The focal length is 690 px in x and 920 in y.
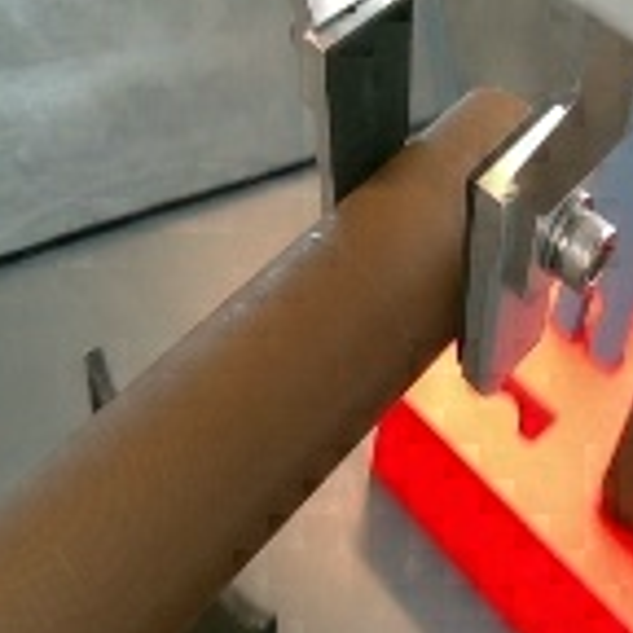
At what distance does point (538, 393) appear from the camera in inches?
13.18

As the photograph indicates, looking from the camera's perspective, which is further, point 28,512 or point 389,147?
point 389,147

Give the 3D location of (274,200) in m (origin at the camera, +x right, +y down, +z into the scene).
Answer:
(-0.029, -0.063, 0.517)

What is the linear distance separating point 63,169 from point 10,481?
6.92 inches

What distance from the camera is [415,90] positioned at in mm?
616

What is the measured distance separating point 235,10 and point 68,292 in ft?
0.698

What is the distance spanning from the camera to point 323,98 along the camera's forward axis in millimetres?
136

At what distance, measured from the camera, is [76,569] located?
0.106 metres

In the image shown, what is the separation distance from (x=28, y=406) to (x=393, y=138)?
28.1cm

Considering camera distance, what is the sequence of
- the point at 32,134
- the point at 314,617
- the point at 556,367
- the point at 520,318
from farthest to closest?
the point at 32,134
the point at 556,367
the point at 314,617
the point at 520,318

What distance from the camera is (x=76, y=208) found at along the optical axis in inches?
17.98

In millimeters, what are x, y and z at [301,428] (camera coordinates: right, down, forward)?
(-2, 14, 116)

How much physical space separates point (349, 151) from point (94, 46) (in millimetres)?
384

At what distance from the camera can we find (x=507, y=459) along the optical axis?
0.994 ft

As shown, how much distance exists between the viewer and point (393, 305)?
124 millimetres

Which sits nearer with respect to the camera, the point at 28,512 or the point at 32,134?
the point at 28,512

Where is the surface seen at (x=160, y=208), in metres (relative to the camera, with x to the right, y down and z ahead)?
(-0.105, -0.054, 0.490)

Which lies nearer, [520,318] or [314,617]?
[520,318]

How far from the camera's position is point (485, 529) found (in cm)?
30.2

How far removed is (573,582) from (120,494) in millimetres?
219

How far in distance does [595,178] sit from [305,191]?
240mm

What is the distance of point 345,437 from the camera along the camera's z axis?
12.3 centimetres

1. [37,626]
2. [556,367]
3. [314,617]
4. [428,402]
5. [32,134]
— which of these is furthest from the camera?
[32,134]
